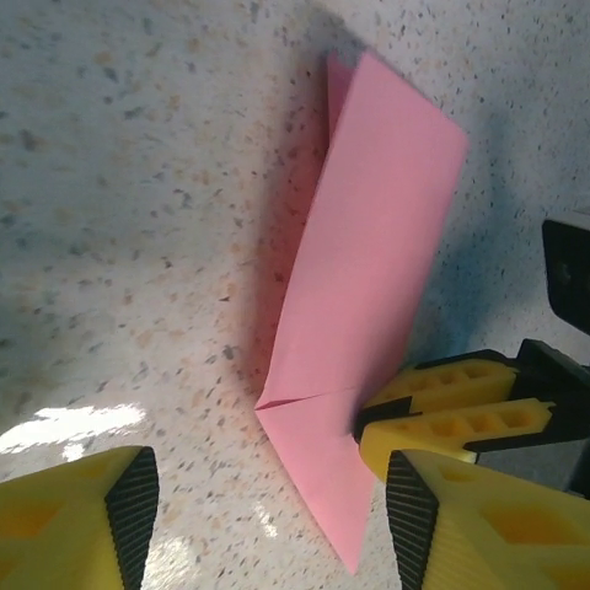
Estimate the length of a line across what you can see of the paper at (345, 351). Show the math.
Actual size ≈ 16.0 cm
Opposite edges: (312, 512), (403, 81)
Size in the image = √((403 - 312)² + (512 - 81)²) = 441 px
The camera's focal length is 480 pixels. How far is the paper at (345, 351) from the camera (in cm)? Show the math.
Distance from the camera = focal length · actual size / size in the image = 480 · 16.0 / 441 = 17.4 cm
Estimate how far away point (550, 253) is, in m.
0.186
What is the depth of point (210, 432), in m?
0.138
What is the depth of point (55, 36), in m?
0.085
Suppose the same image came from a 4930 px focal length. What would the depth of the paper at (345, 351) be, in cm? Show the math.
Distance from the camera = focal length · actual size / size in the image = 4930 · 16.0 / 441 = 178.9 cm
